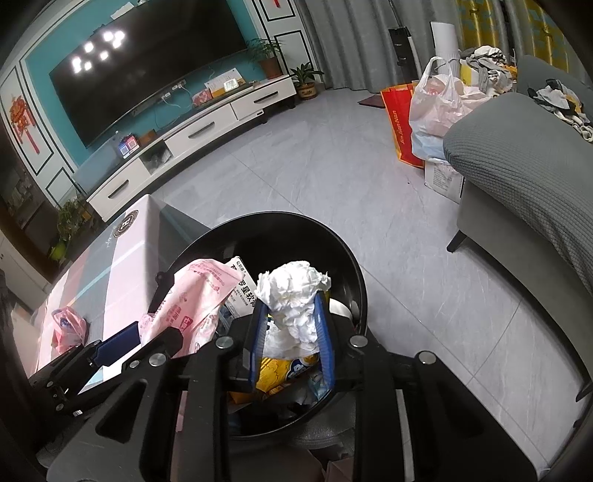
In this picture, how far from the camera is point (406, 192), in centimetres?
approximately 79.4 cm
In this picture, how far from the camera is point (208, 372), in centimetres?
approximately 6.1 cm
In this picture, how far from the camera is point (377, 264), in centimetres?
approximately 64.7 cm
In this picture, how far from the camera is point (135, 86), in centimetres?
approximately 118.9 cm
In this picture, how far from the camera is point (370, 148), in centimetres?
approximately 106.4 cm
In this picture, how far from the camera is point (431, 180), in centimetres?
approximately 72.9 cm
